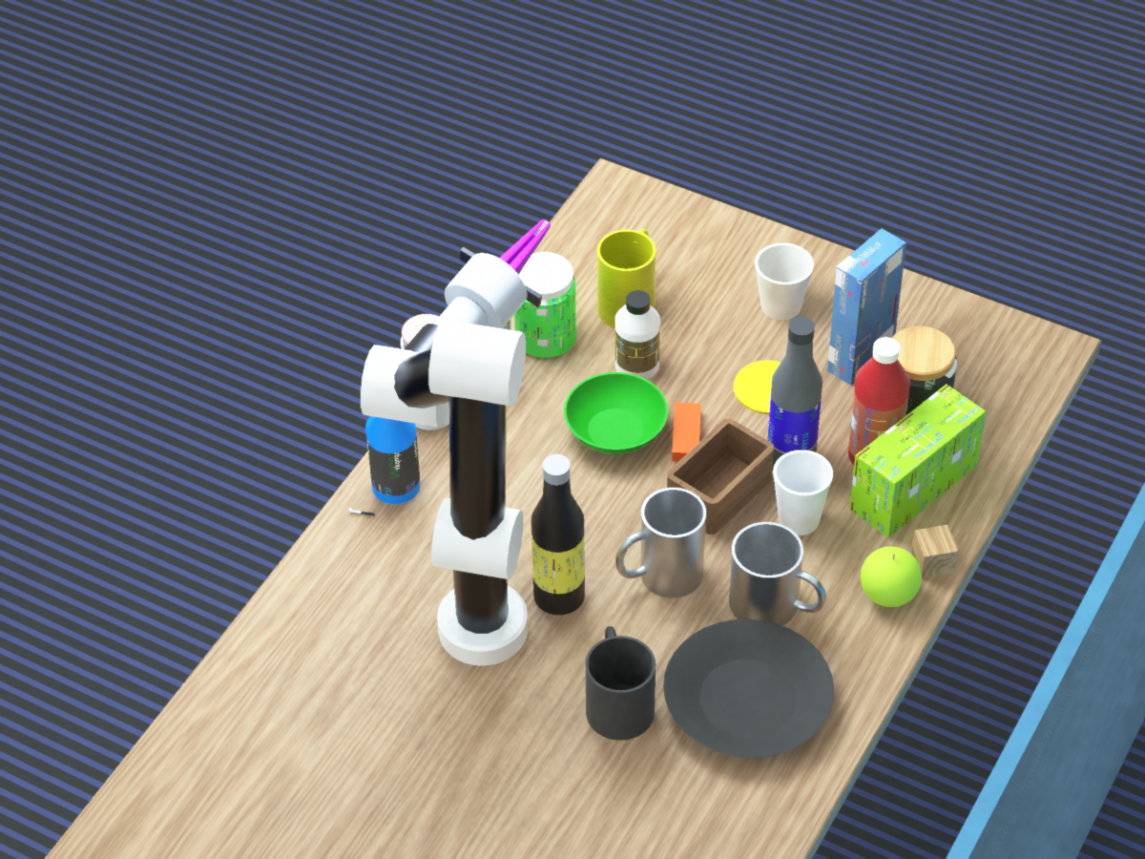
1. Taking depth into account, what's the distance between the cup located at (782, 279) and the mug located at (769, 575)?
approximately 1.5 feet
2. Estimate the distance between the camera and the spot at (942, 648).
approximately 12.8 feet
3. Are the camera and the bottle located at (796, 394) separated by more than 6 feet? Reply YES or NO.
YES
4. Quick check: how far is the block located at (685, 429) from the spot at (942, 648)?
approximately 2.9 feet
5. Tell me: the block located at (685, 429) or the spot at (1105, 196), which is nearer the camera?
the block located at (685, 429)
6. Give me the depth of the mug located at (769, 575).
approximately 10.1 feet
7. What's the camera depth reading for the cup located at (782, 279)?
approximately 11.0 feet
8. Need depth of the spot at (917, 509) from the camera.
approximately 10.2 feet
